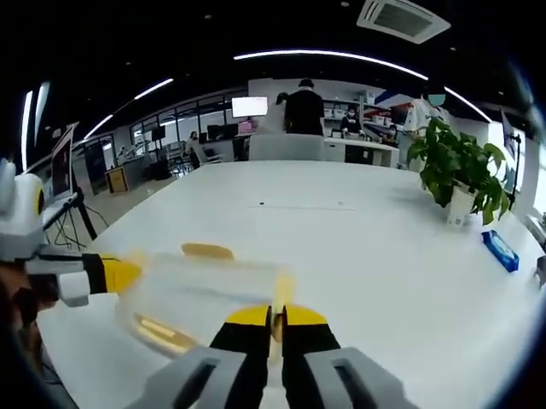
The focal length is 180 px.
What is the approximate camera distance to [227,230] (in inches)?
14.36

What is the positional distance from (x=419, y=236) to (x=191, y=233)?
19.71 inches

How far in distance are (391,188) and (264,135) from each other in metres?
0.746

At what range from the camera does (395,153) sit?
224.6cm

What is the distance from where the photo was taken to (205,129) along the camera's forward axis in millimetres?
4884

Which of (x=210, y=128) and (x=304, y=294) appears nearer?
(x=304, y=294)

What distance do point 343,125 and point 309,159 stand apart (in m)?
3.344

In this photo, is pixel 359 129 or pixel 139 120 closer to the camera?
pixel 359 129

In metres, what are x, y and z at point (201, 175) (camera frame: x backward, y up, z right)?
(-0.807, 0.209, -0.354)

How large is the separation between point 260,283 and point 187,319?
0.358ft

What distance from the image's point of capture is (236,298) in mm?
206

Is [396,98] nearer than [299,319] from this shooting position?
No

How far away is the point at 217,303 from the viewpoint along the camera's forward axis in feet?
0.663

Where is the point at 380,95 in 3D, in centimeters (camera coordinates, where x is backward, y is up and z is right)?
(-359.9, 356.1, 307.1)

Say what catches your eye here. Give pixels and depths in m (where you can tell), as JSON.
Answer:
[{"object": "desk", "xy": [299, 192], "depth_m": 0.539}, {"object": "yellow end latch", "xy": [279, 289], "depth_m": 0.217}, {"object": "container", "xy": [200, 287], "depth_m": 0.226}, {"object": "potted plant", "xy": [456, 170]}, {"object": "side latch", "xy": [208, 250]}]

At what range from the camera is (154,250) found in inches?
12.00

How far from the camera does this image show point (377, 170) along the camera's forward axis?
0.820 m

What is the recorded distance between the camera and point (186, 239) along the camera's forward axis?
0.339 meters
